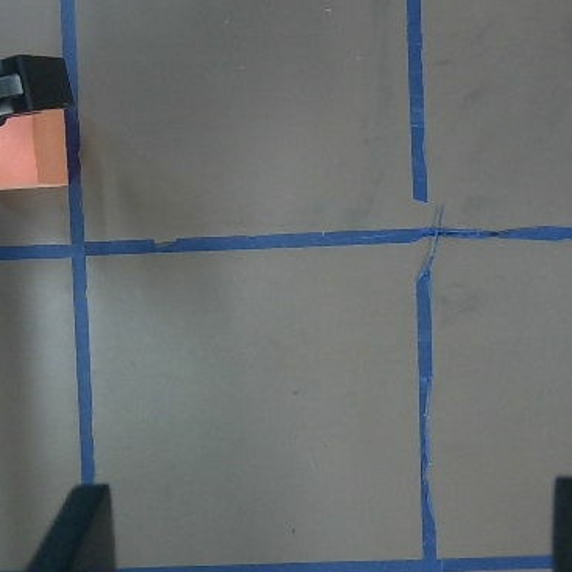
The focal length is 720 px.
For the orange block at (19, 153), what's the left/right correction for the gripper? left by 173 millimeters
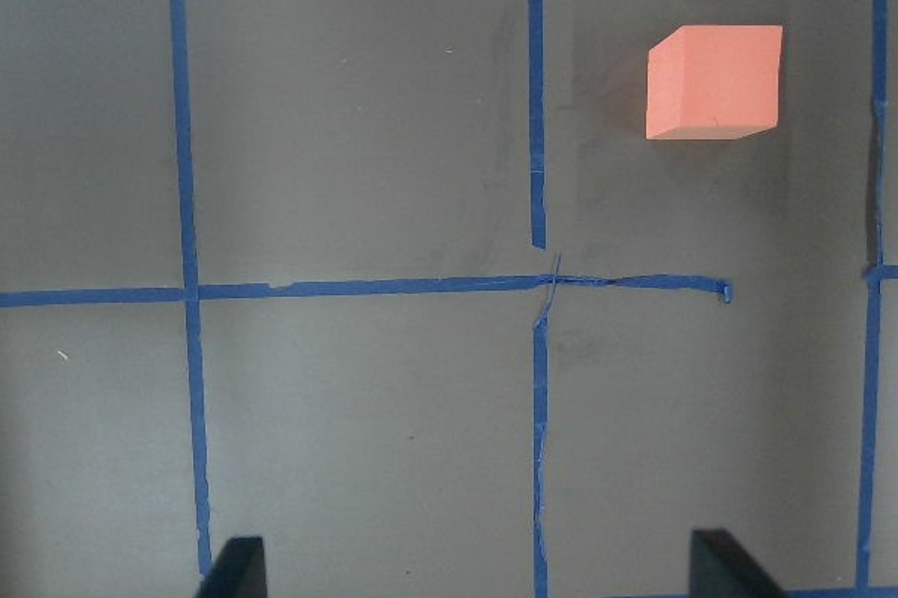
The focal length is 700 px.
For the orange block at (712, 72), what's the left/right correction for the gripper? right by 160 millimeters
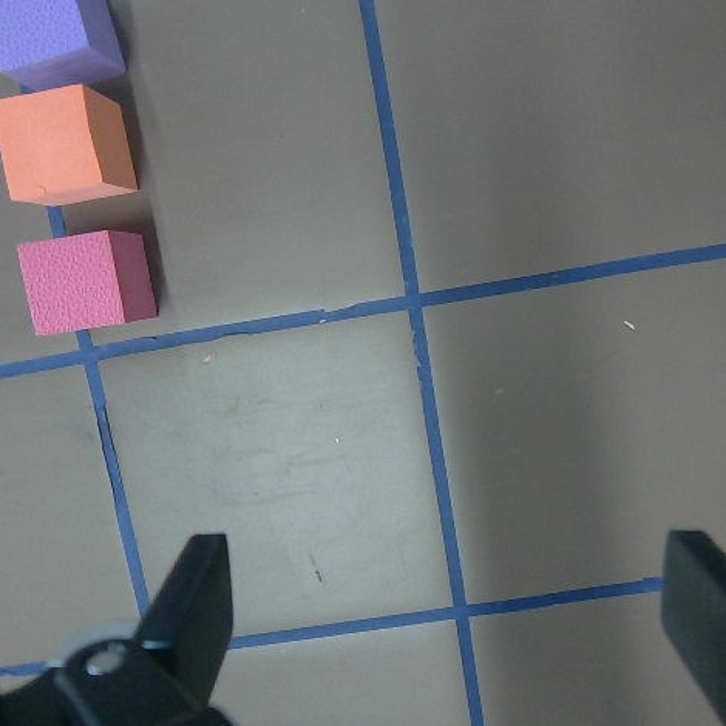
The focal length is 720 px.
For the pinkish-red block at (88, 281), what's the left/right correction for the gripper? left by 213 millimeters
